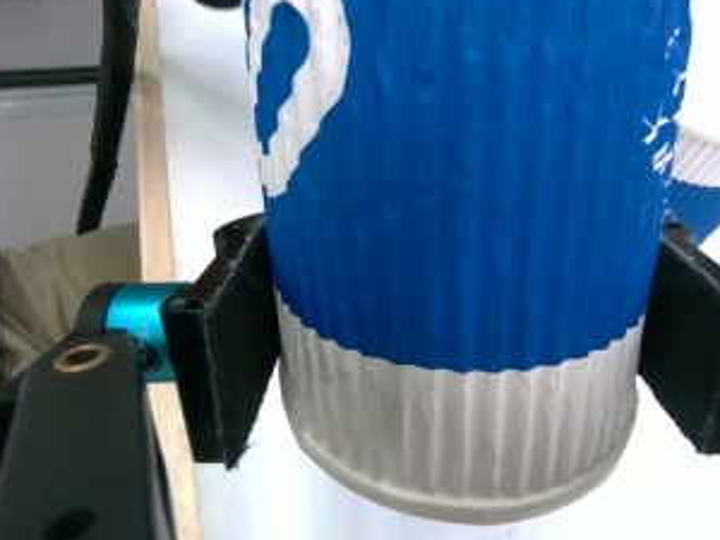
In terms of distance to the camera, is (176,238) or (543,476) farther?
(176,238)

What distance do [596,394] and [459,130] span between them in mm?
48

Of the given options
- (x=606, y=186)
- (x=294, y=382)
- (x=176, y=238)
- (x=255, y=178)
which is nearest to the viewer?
(x=606, y=186)

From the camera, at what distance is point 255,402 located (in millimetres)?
93

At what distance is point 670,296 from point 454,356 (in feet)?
0.142

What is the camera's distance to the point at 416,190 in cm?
6.5

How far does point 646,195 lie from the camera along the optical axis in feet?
0.228

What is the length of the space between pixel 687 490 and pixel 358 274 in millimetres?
177

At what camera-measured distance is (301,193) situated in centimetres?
7.5

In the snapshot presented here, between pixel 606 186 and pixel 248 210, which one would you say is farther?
pixel 248 210

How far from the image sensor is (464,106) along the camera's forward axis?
0.196 ft

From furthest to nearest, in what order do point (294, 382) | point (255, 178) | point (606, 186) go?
point (255, 178), point (294, 382), point (606, 186)

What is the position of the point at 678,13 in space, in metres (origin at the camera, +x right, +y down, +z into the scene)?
(0.039, -0.032, 0.061)

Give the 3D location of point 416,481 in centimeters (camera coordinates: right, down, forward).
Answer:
(0.9, 3.3, 8.2)

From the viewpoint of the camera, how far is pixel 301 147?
7.2cm

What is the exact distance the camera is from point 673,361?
0.085 m

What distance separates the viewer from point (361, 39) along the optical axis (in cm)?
6.1

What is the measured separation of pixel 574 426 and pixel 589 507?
0.122 meters

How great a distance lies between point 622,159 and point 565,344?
0.088ft

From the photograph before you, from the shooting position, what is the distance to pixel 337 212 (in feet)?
0.235

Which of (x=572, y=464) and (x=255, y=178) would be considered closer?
(x=572, y=464)

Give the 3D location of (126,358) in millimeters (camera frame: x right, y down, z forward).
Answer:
(-31, 12, 72)

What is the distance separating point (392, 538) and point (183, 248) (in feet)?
0.504
